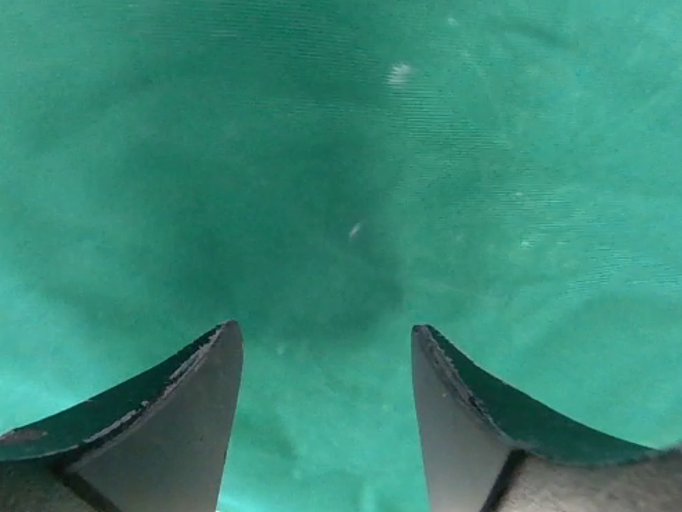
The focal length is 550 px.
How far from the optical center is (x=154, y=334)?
0.495ft

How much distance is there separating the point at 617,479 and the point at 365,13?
0.329 feet

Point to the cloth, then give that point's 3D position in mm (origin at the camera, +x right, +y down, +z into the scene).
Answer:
(349,143), at (2, -26, 129)

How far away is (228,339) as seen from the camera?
134 millimetres

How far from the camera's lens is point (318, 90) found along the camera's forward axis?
0.12 meters

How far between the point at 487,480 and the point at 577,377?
0.14 metres

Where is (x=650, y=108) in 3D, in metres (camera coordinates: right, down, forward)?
(0.078, -0.037, 0.135)

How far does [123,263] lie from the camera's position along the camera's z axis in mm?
138

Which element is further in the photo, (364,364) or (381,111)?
(364,364)

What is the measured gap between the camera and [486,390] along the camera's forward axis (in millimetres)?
94

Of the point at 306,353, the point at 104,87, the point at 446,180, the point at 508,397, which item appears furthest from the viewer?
the point at 306,353

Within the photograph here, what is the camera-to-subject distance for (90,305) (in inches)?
5.62

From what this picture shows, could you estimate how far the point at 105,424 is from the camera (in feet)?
0.26

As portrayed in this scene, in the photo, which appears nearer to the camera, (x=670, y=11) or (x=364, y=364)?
(x=670, y=11)

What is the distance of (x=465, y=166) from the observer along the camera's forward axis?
0.14 meters

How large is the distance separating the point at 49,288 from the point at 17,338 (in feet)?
0.07

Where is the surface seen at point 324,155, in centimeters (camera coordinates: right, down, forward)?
(-0.4, -2.4, 13.0)

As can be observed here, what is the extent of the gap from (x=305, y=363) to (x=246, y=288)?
0.03 m
